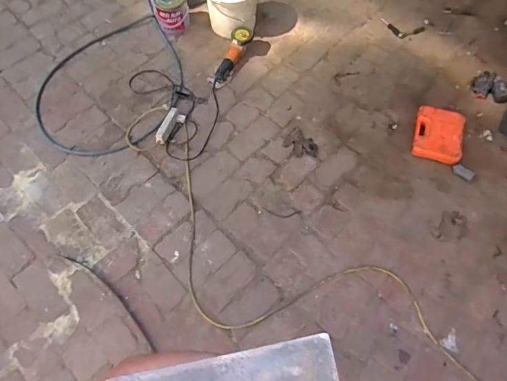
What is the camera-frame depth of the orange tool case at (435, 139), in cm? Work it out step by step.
Edges: (445, 109), (435, 161)
Physical span across the line of sight ~ 22.0 cm
Span in the image = sqrt((445 - 435)**2 + (161 - 109)**2) = 53 px
Focal length ~ 400 px
Distance = focal length * physical span / span in the image = 400 * 22.0 / 53 = 166.0 cm
